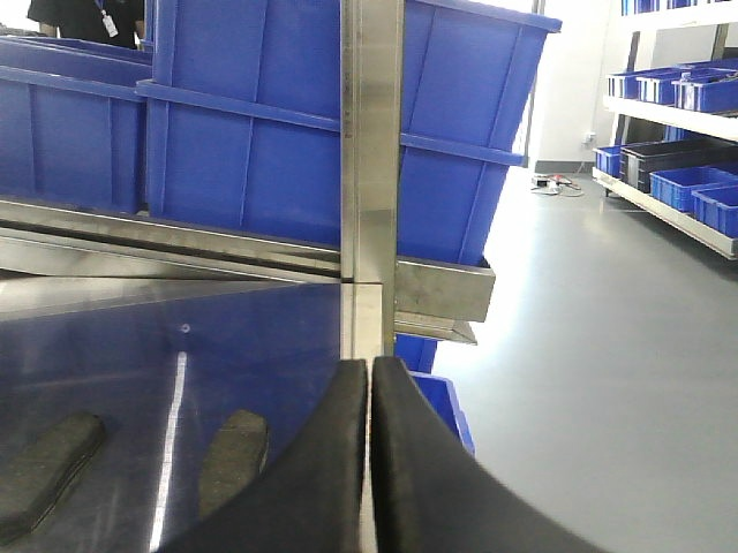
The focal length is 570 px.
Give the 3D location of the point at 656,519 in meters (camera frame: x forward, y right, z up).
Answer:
(1.447, 0.715, -0.649)

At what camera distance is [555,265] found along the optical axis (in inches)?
122.94

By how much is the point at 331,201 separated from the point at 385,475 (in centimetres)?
65.3

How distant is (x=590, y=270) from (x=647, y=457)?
1547mm

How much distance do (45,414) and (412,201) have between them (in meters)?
0.466

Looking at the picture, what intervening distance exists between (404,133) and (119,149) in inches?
14.52

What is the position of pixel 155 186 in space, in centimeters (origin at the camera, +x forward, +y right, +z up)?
(72.1, -27.0, 9.3)

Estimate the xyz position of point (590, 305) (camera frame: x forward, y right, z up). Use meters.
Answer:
(2.654, 1.015, -0.212)

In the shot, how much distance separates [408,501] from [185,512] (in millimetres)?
306

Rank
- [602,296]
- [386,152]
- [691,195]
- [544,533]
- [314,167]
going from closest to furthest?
[544,533]
[386,152]
[314,167]
[602,296]
[691,195]

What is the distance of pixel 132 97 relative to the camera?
0.709 meters

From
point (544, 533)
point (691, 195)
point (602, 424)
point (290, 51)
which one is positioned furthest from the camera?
point (691, 195)

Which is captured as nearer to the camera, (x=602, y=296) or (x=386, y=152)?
(x=386, y=152)

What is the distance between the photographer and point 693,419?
1.851m

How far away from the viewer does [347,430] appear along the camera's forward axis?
91 mm

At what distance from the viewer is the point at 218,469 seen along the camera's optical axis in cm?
34.6

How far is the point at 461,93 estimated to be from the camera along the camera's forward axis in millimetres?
685

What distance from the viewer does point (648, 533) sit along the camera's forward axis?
139.8 cm

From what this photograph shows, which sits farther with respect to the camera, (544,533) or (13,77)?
(13,77)

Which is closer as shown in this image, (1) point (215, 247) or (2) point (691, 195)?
(1) point (215, 247)

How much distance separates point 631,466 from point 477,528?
5.963 feet

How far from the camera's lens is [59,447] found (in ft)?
1.184

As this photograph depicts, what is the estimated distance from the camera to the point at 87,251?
65.7 centimetres
